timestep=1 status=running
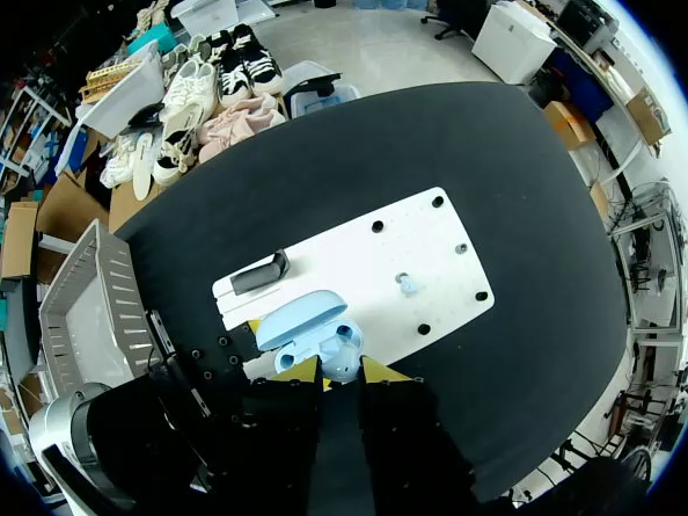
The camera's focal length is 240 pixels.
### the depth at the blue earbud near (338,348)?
around 0.104 m

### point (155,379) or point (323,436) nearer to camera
point (155,379)

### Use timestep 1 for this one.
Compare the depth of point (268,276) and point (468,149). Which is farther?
point (468,149)

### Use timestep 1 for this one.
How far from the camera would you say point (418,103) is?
around 0.310 m

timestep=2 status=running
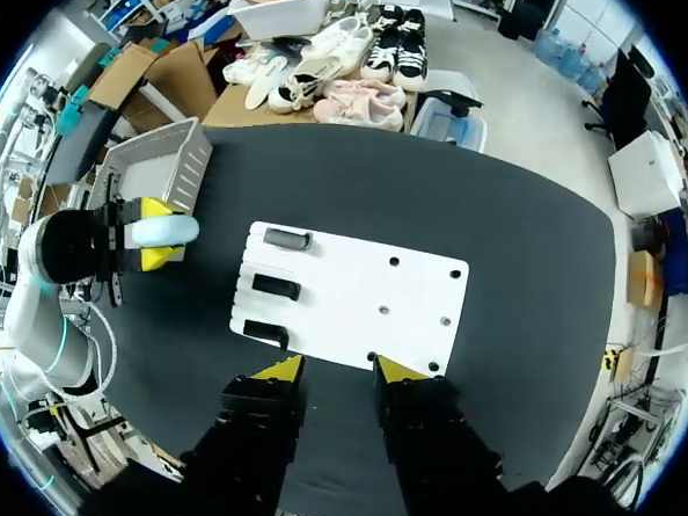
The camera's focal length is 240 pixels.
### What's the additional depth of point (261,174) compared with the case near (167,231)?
around 0.203 m

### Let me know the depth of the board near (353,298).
around 0.297 m

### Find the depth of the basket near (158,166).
around 0.388 m

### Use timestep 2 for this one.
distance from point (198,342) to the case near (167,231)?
around 0.254 m

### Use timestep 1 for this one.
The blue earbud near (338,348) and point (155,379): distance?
around 0.115 m

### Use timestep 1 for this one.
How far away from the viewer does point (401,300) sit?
around 0.251 m

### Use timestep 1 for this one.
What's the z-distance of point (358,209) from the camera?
around 0.277 m

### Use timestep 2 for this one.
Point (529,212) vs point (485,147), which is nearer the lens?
point (529,212)

